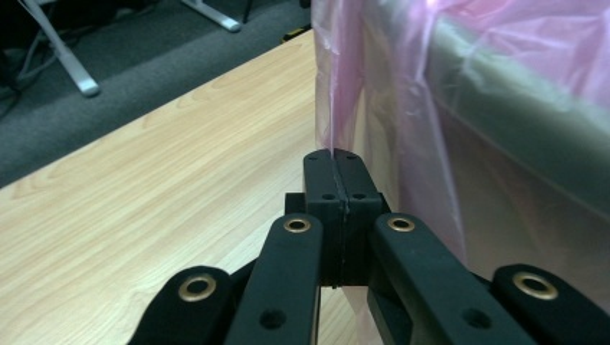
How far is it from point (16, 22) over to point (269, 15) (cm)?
116.3 centimeters.

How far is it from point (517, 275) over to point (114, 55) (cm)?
183.6 centimeters.

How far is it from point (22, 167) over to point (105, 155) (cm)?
112.6 centimeters.

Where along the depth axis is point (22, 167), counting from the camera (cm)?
108.6 centimeters.

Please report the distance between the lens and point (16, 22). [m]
1.355 meters.

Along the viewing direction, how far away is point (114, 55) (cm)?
150.7 centimeters.

